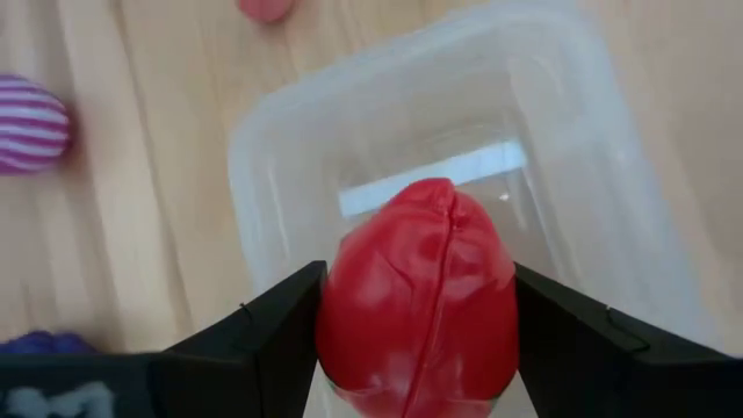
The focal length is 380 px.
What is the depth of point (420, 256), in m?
0.072
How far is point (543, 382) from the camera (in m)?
0.079
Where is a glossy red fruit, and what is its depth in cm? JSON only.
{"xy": [416, 332], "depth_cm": 6.9}
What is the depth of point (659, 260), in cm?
13.9
